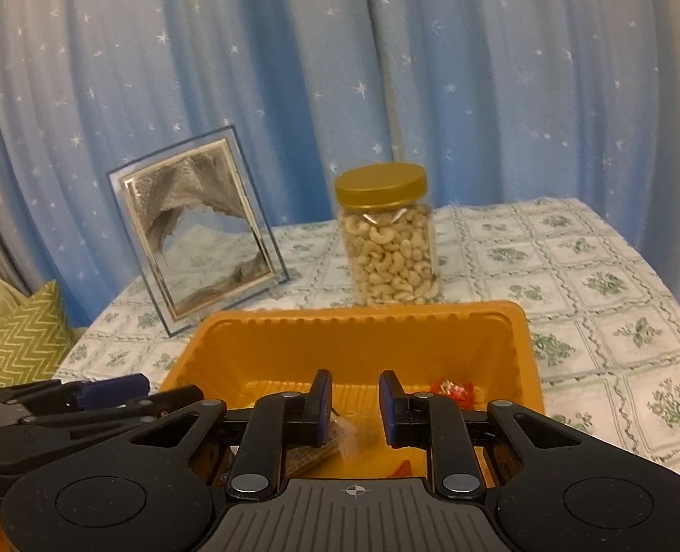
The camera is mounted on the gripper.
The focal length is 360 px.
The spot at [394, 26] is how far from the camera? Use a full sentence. The z-distance from the camera to the spot at [394, 26] is 46.8 cm.
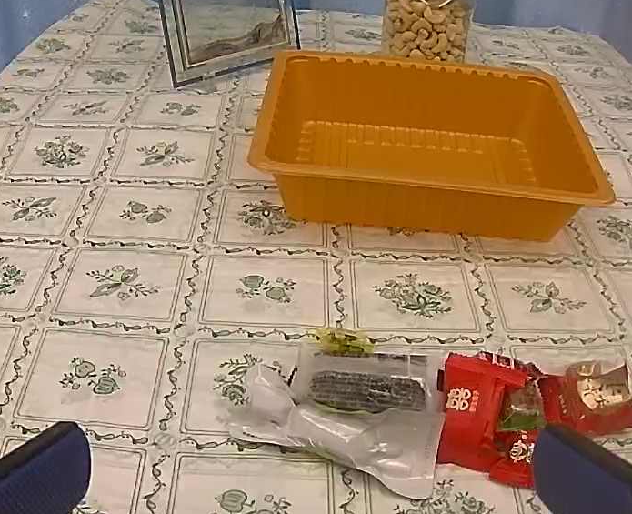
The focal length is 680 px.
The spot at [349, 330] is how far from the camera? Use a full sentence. The z-distance from the camera to the spot at [349, 330] is 40.8 cm.
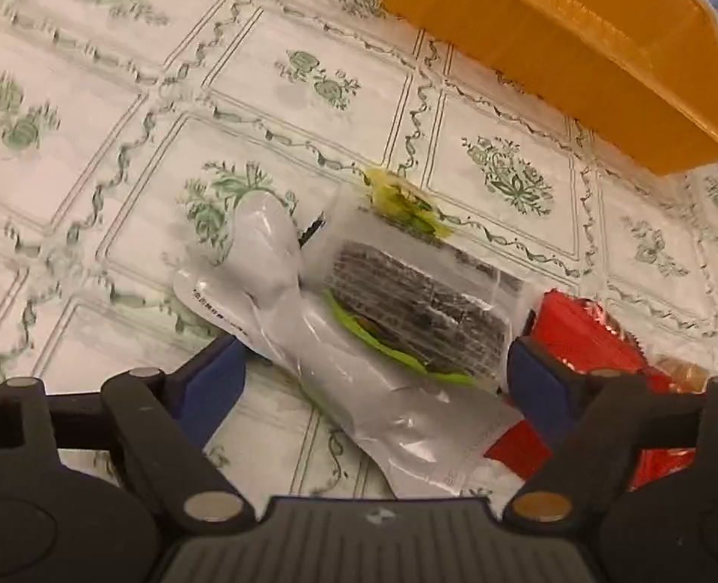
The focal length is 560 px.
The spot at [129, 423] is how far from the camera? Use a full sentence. The z-distance from the camera to the spot at [129, 423] is 8.3 cm.
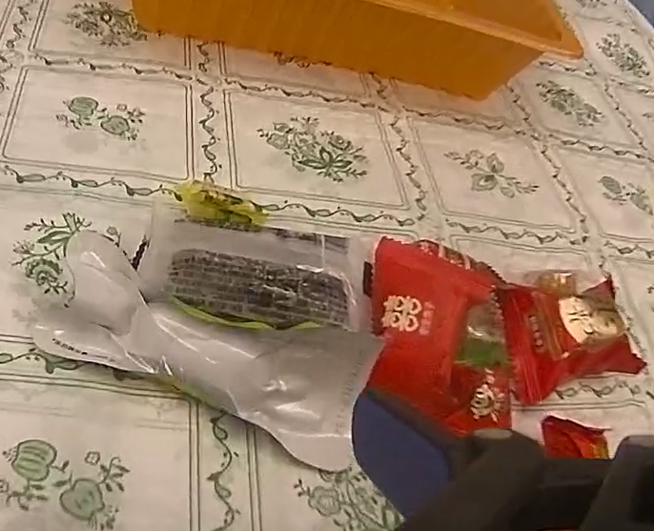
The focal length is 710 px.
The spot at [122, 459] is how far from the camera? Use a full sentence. The z-distance from the camera to the spot at [122, 459] is 20.8 cm.
